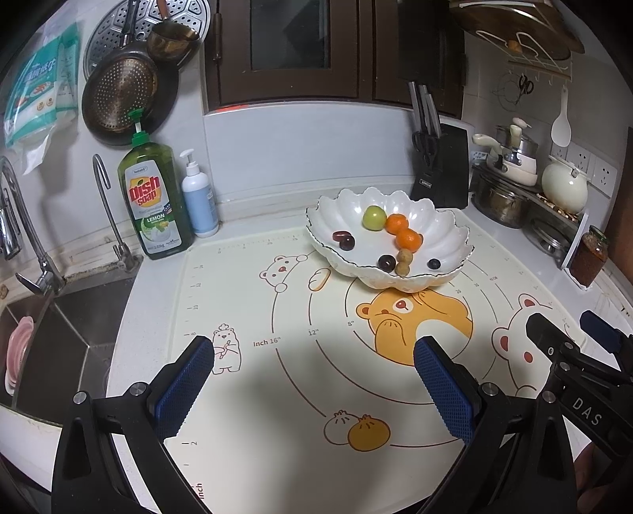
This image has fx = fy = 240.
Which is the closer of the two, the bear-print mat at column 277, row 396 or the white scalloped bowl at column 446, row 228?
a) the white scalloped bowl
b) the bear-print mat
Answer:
b
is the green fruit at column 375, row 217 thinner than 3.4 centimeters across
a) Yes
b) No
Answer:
b
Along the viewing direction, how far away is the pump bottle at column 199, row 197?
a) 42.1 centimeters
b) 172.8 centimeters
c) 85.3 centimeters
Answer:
a
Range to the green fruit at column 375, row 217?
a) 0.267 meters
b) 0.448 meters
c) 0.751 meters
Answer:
b
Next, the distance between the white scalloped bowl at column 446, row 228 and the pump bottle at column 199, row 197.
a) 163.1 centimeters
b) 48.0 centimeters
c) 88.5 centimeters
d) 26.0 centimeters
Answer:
b
